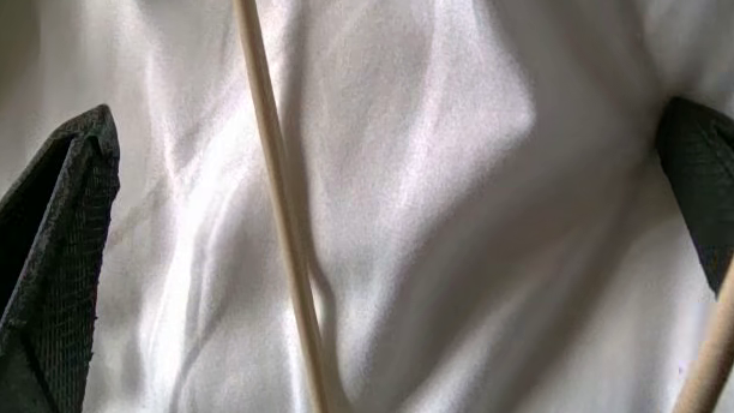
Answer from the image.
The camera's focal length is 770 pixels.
farther from camera: point (160, 165) or point (294, 301)? Reply in plain English. -> I think point (160, 165).
From the camera's point of view, which is nearer: point (648, 46) or point (140, 328)? Reply in plain English. -> Going with point (648, 46).
Where along the depth axis is point (40, 103), counting from the camera? Reply in plain English. -> Approximately 21.4 centimetres.
does point (603, 229) exceed 4.6 centimetres in distance from the camera
Reply YES or NO. -> YES
